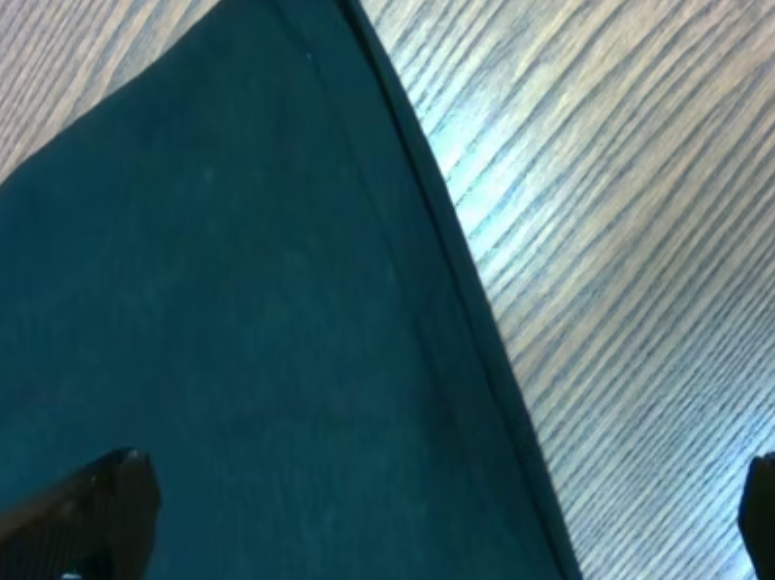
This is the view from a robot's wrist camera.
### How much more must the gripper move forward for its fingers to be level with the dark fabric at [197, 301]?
Roughly 12.2 cm

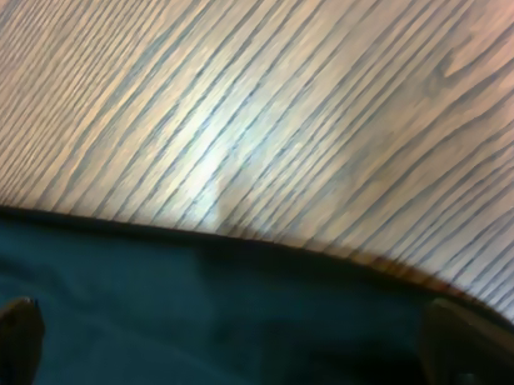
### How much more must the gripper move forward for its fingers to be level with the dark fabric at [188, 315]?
Roughly 9.6 cm

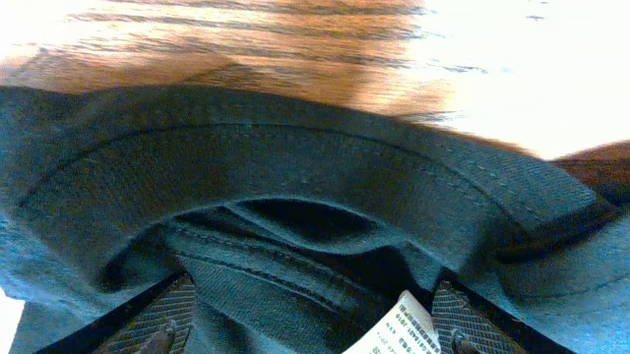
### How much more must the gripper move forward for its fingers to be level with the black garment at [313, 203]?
Roughly 0.9 cm

